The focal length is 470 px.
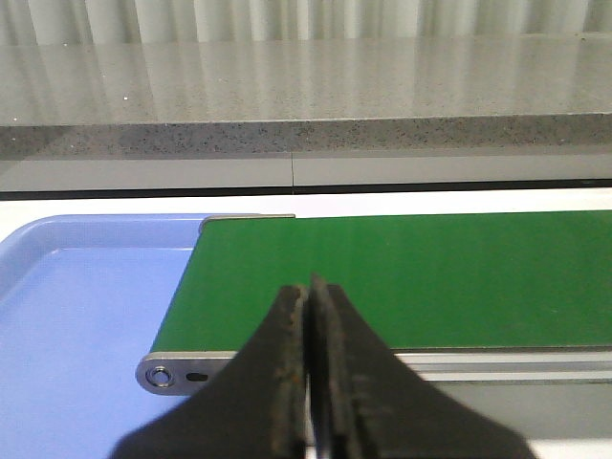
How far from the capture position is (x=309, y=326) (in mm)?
112

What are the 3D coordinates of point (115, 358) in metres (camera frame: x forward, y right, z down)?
(0.339, -0.138, 0.108)

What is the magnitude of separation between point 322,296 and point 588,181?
566mm

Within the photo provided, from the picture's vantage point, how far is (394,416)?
0.064 meters

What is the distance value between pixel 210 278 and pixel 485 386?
7.11 inches

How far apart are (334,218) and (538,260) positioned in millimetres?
150

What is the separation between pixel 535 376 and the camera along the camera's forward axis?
25.7 cm

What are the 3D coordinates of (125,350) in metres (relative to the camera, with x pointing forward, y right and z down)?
(0.345, -0.132, 0.104)

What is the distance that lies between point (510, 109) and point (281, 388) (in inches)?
21.14

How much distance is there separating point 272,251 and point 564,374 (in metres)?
0.196

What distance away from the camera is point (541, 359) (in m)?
0.252

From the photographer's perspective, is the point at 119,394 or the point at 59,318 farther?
the point at 59,318

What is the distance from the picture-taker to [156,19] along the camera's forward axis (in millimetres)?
975

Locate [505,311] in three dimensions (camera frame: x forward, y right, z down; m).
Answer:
(0.277, 0.116, 0.060)

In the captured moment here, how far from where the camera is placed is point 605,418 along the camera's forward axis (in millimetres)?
281

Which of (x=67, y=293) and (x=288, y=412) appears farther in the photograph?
(x=67, y=293)

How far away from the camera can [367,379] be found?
74 mm

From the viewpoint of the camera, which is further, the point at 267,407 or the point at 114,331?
the point at 114,331

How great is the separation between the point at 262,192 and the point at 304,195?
2.09 inches

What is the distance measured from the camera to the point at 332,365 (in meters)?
0.082

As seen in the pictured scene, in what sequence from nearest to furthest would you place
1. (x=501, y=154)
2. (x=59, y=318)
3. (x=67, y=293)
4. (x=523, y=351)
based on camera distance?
(x=523, y=351) → (x=59, y=318) → (x=67, y=293) → (x=501, y=154)

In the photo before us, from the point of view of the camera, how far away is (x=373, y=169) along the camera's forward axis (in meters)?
0.559

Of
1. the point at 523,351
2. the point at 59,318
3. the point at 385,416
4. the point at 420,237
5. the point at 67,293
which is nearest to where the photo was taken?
the point at 385,416
